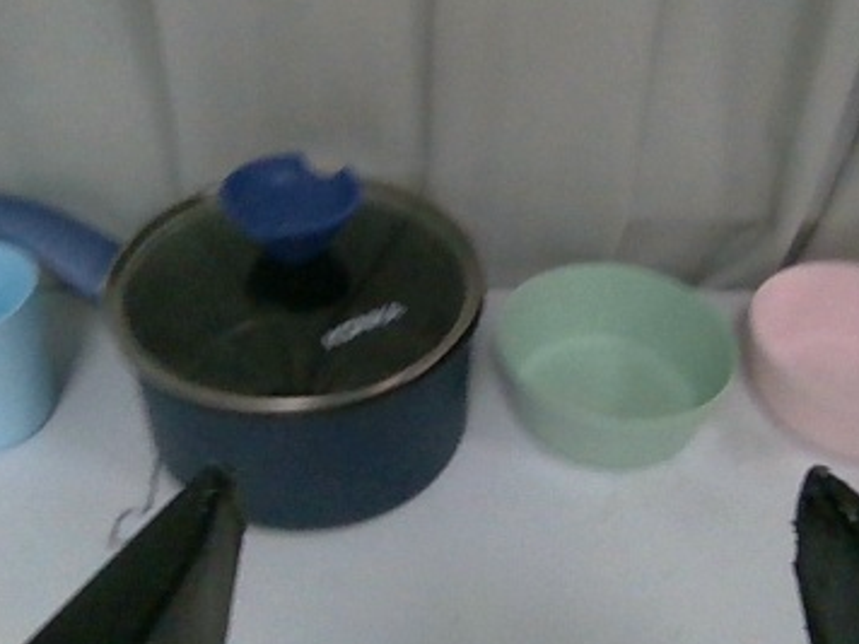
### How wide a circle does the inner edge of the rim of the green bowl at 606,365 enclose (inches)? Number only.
4.4

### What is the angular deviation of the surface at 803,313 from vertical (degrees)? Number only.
27

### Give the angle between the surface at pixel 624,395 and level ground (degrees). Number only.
10

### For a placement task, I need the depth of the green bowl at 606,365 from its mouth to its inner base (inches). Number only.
1.8

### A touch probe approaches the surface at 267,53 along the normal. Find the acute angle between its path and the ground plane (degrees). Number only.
4

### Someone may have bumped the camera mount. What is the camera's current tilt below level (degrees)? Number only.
40

